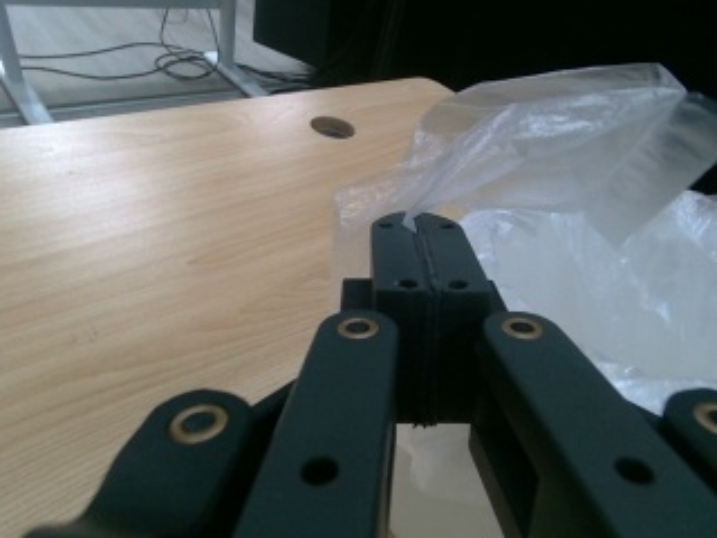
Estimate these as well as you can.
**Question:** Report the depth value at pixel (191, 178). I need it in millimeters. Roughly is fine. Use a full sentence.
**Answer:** The camera is separated from pixel (191, 178) by 408mm.

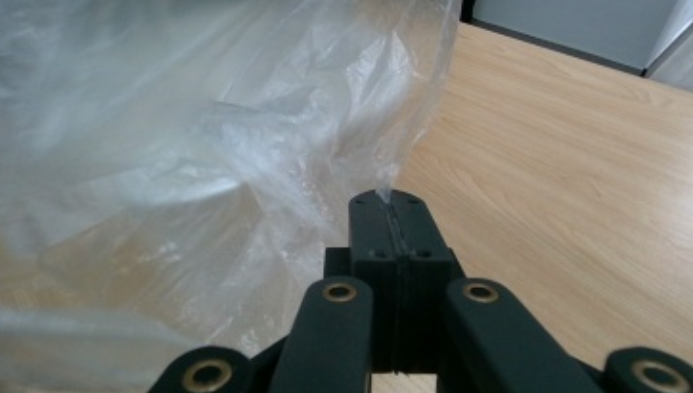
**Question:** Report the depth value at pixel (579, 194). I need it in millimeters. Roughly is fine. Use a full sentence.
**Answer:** The camera is separated from pixel (579, 194) by 330mm.

